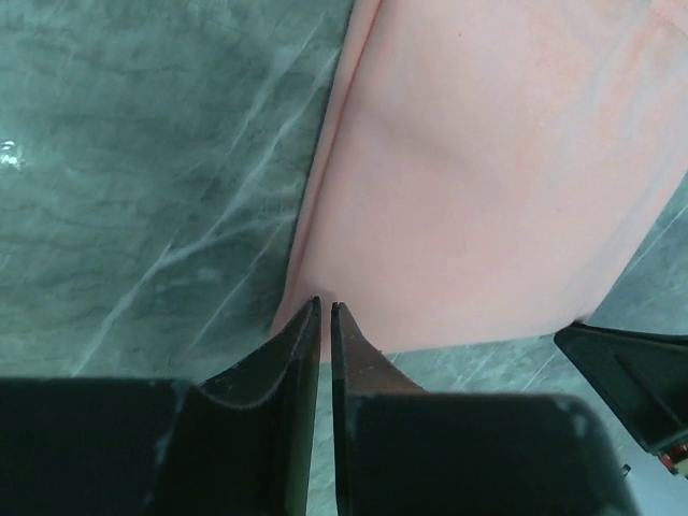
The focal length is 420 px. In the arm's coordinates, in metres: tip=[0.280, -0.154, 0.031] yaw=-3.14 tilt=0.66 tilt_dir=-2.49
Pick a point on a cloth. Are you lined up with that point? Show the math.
Cloth: at (500, 160)
Going straight down, the gripper lands at: (308, 292)
Error right in the picture ≈ 0.086 m
Error up in the picture ≈ 0.041 m
Picture right, in the arm's axes = (cos(yaw), sin(yaw)) = (cos(-3.14), sin(-3.14)) = (-1.000, -0.002)
Picture up, in the arm's axes = (-sin(yaw), cos(yaw)) = (0.002, -1.000)
Move = error right * picture right + error up * picture up = 0.086 * (-1.000, -0.002) + 0.041 * (0.002, -1.000) = (-0.086, -0.041) m
New position = tip + move = (0.280, -0.154) + (-0.086, -0.041) = (0.194, -0.195) m
Length of the move = sqrt((-0.086)^2 + (-0.041)^2) = 0.095 m
Lined up (within 0.02 m)? 0.095 >= 0.02, so no
